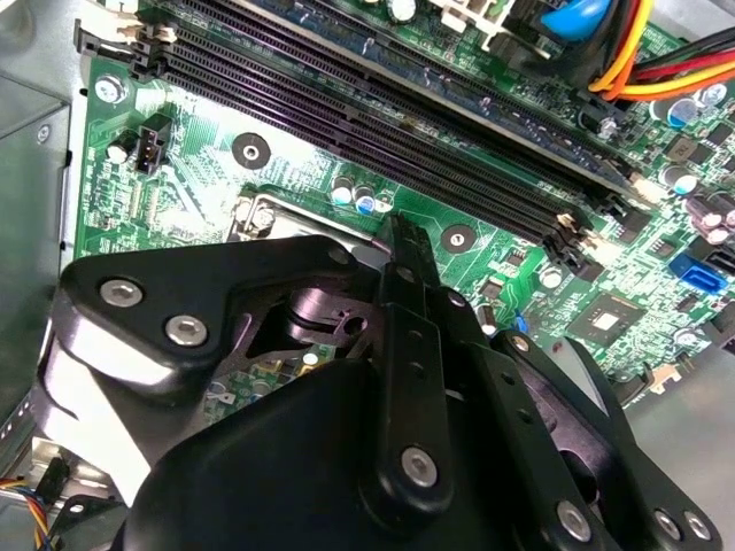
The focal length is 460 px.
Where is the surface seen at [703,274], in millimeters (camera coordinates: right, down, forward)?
(117, 1, 156)

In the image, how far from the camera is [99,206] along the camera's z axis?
6.14 inches

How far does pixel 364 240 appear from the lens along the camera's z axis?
0.521ft

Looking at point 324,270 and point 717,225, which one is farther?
point 717,225

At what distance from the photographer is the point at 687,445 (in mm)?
211

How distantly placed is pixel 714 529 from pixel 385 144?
0.116 m

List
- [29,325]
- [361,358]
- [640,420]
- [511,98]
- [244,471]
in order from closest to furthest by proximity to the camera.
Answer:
[244,471] → [361,358] → [511,98] → [29,325] → [640,420]

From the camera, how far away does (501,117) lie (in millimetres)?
109

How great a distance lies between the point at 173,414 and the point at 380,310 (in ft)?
0.154

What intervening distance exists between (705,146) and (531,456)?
11.9 cm

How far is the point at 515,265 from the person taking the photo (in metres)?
0.165

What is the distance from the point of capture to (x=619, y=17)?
0.078m

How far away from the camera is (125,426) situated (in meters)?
0.064

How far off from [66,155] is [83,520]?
0.429 ft

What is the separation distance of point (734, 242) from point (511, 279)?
0.073 metres

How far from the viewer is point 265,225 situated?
0.157 meters

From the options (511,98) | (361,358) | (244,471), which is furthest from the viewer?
(511,98)

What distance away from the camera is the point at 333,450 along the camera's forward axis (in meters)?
0.068

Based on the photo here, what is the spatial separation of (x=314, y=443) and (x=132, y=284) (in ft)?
0.128

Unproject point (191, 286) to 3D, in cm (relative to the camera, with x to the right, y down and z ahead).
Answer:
(-3.1, 0.2, 7.9)

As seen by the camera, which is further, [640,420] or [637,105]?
[640,420]

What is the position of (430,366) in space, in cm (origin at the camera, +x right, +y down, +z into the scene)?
(1.2, 1.8, 8.6)

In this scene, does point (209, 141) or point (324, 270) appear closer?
point (324, 270)
